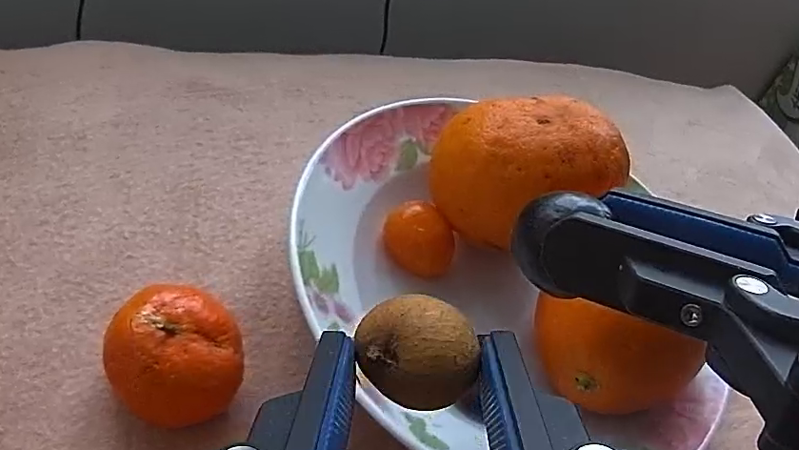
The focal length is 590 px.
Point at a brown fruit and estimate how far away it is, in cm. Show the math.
Position in the image: (416, 345)
Edges: (375, 307), (462, 394)
Span in pixels = sqrt((462 - 375)**2 + (394 - 307)**2) = 123 px
Real span ~ 2.6 cm
Distance = focal length * real span / span in pixels = 590 * 2.6 / 123 = 12.5 cm
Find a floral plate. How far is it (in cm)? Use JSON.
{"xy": [369, 169], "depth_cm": 22.4}
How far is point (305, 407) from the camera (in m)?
0.093
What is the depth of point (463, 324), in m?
0.121
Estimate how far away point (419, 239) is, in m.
0.210
